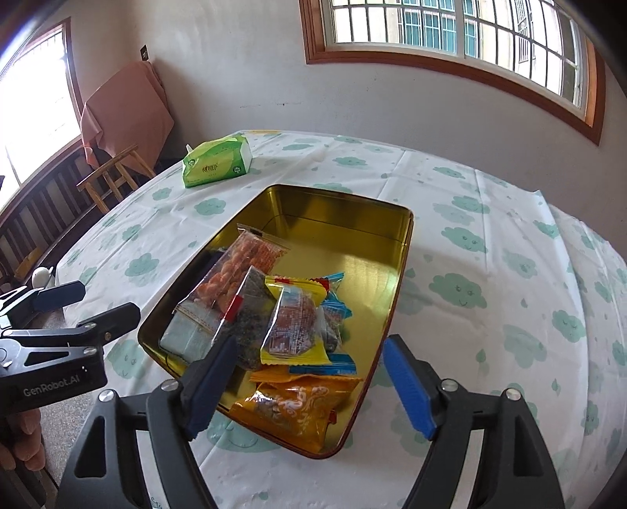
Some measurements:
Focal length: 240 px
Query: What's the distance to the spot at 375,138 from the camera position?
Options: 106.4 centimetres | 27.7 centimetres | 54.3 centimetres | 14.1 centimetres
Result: 106.4 centimetres
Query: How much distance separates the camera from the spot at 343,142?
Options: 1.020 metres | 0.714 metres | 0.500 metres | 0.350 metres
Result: 0.500 metres
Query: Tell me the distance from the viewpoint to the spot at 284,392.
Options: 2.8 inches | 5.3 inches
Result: 5.3 inches
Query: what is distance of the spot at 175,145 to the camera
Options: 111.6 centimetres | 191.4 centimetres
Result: 191.4 centimetres
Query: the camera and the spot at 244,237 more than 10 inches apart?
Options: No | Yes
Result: No
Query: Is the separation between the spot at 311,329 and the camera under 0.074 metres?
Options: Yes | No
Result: No
